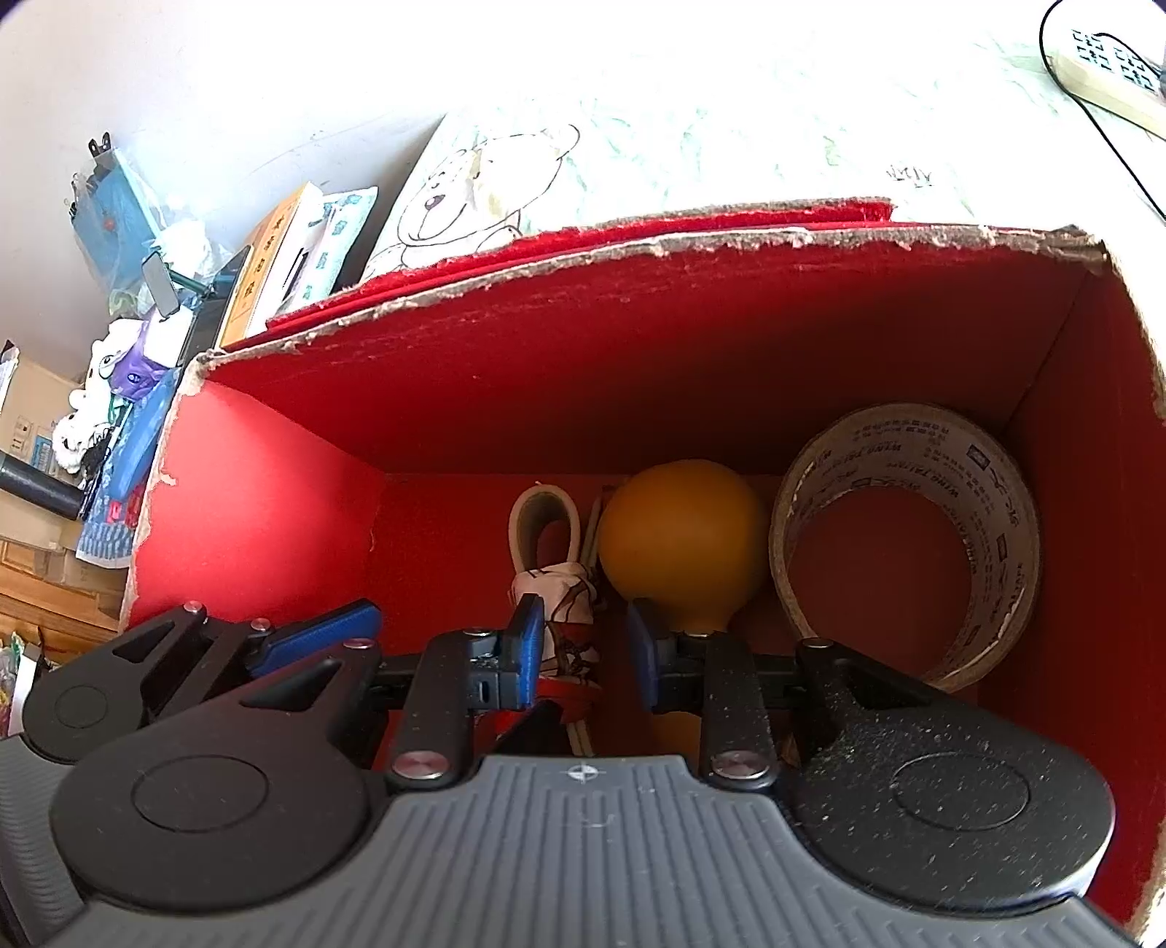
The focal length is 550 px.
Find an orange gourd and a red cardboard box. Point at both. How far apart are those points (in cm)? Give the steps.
Orange gourd: at (686, 540), depth ≈ 15.5 cm
Red cardboard box: at (656, 351), depth ≈ 13.7 cm
Offset in the image plane ≈ 5.2 cm
Depth offset = 15.5 - 13.7 = 1.8 cm
Total distance = √(offset in the image plane² + depth offset²) = √(5.2² + 1.8²) = 5.5 cm
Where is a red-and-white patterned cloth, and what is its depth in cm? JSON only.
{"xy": [562, 584], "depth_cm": 17.2}
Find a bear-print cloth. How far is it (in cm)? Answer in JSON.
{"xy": [496, 190], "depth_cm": 35.0}
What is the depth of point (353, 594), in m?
0.26
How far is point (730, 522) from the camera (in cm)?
15.4
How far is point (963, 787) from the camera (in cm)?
4.4
